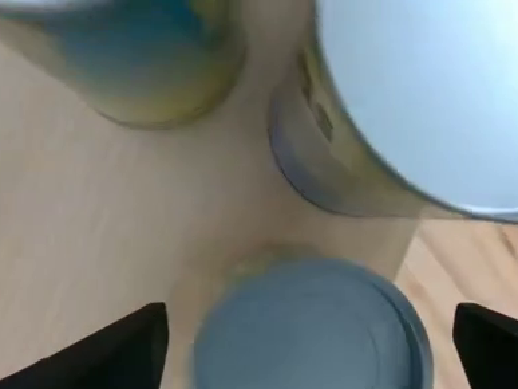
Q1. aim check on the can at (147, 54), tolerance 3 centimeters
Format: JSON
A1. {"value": false}

